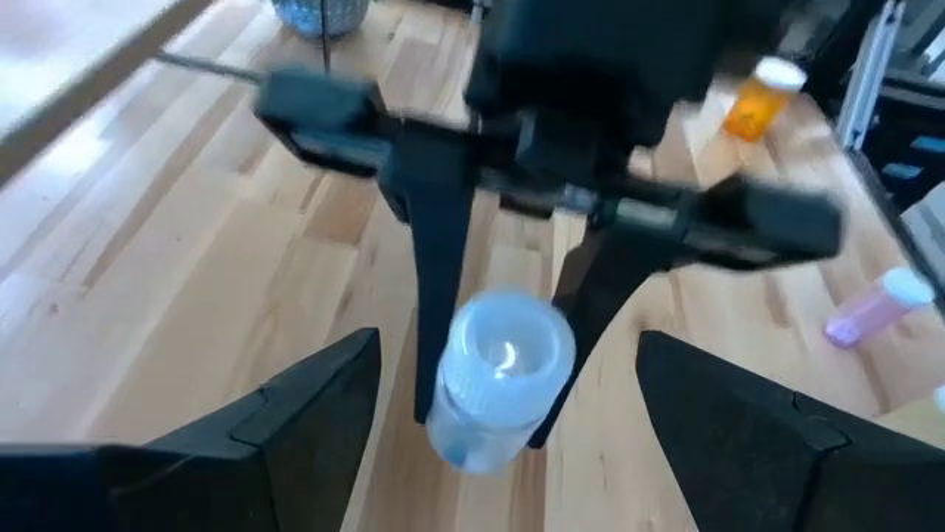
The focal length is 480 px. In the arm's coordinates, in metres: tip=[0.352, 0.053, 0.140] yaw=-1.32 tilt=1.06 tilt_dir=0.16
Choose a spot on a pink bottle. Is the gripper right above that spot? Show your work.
Pink bottle: at (901, 293)
Where the gripper would land: (510, 376)
Error right in the picture ≈ 0.278 m
Error up in the picture ≈ 0.127 m
Picture right, in the arm's axes = (cos(yaw), sin(yaw)) = (cos(-1.32), sin(-1.32)) = (0.248, -0.969)
Picture up, in the arm's axes = (-sin(yaw), cos(yaw)) = (0.969, 0.248)
Move = error right × picture right + error up × picture up = 0.278 × (0.248, -0.969) + 0.127 × (0.969, 0.248) = (0.192, -0.238) m
Goal = tip + move = (0.352, 0.053) + (0.192, -0.238) = (0.544, -0.185) m
Length of the move = √(0.192² + (-0.238)²) = 0.306 m
Lined up (within 0.02 m)? 0.306 ≥ 0.02, so no
